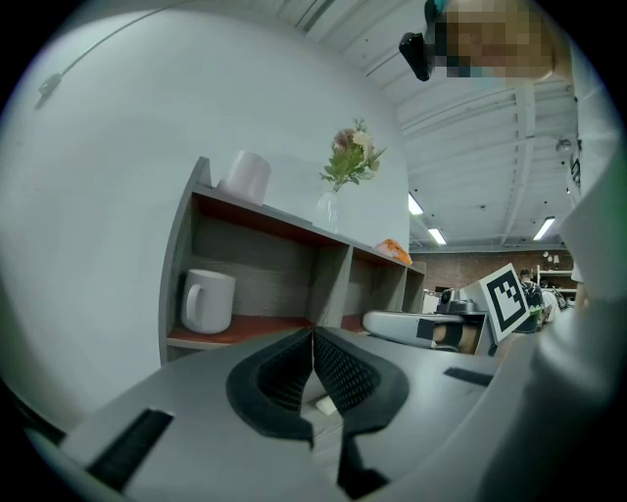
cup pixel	(246,176)
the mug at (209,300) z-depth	19.1 centimetres
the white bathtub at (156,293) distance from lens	can't see any white bathtub
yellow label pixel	not found
